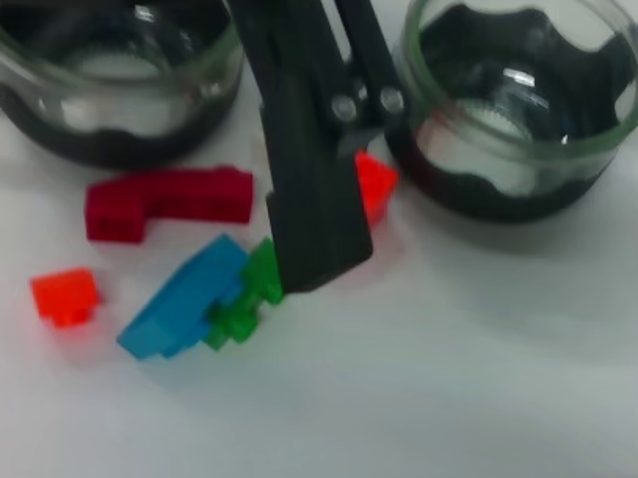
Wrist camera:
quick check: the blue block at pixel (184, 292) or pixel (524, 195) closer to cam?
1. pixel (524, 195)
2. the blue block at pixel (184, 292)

2. the blue block at pixel (184, 292)

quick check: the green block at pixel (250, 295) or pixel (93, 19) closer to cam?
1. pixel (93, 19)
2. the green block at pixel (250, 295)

2. the green block at pixel (250, 295)

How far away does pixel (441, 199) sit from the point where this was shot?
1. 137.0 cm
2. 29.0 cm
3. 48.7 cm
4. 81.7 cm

2. 29.0 cm

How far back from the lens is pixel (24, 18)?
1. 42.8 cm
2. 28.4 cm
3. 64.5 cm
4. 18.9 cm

2. 28.4 cm

